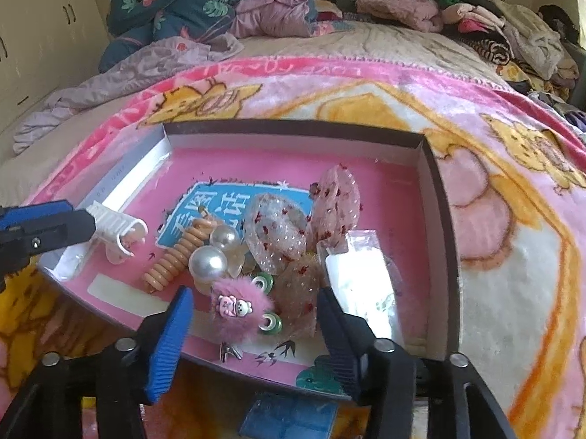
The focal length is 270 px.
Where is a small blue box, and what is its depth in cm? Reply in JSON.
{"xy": [296, 425], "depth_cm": 9.7}
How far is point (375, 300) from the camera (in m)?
0.132
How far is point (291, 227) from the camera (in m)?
0.160
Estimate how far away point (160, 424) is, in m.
0.122
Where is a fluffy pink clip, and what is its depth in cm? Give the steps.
Pixel: (238, 304)
Edges: (211, 317), (269, 297)
Apparent size = sqrt((269 - 211)^2 + (317 - 297)^2) = 61 px
True size: about 3.2 cm
Depth = focal length * true size / apparent size = 270 * 3.2 / 61 = 14.2 cm
